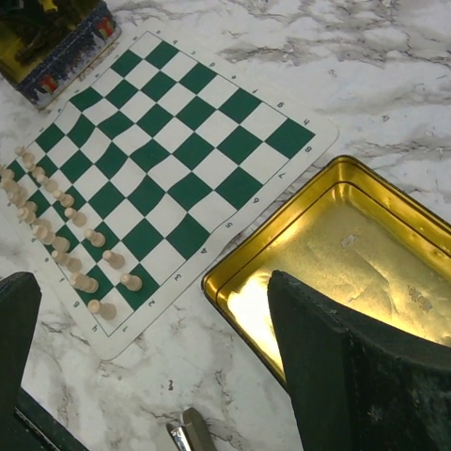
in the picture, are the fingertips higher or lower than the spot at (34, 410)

higher

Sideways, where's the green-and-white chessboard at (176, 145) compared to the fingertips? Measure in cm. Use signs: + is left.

-1.8

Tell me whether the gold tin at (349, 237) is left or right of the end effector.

right

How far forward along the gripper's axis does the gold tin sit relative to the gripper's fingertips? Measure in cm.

14.5

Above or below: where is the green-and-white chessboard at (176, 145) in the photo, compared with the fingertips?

above

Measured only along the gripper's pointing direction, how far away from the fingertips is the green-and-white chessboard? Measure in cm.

29.6

